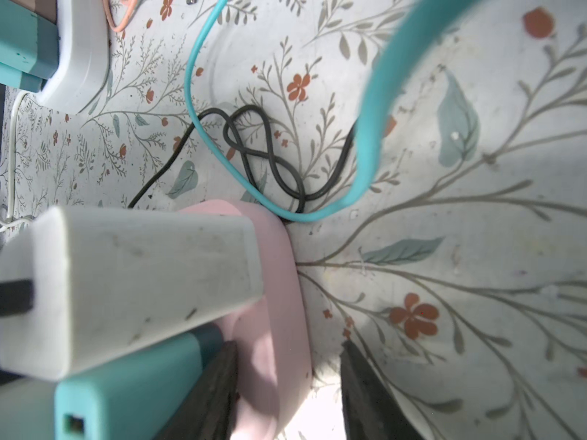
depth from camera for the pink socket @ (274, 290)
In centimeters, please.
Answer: 9.9 cm
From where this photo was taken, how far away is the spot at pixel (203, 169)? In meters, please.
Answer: 0.155 m
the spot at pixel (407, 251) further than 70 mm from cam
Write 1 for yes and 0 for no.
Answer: 1
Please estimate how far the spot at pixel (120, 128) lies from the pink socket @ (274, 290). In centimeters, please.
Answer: 20.9 cm
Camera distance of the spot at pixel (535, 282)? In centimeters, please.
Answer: 7.6 cm
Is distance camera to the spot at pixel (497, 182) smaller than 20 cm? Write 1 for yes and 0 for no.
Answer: 1
